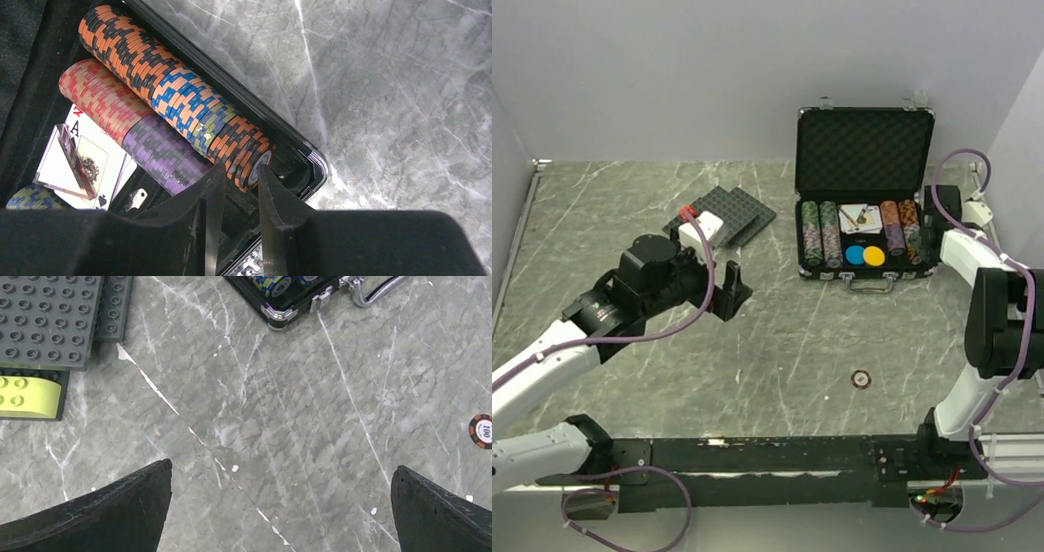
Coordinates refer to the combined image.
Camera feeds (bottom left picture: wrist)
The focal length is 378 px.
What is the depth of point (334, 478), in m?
0.377
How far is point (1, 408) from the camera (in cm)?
31.7
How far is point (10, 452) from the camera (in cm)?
33.6
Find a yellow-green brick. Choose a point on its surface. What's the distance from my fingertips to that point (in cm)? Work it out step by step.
Where the fingertips would meet: pixel (280, 471), depth ≈ 14.9 cm
Yellow-green brick: pixel (26, 397), depth ≈ 32.3 cm
Ahead = object depth - fingertip depth = 32.3 - 14.9 = 17.4 cm
Right of the fingertips ≈ -22.7 cm
Down from the fingertips ≈ -4.3 cm
Total distance = sqrt(ahead^2 + right^2 + down^2) = sqrt(17.4^2 + (-22.7)^2 + (-4.3)^2) = 28.9 cm
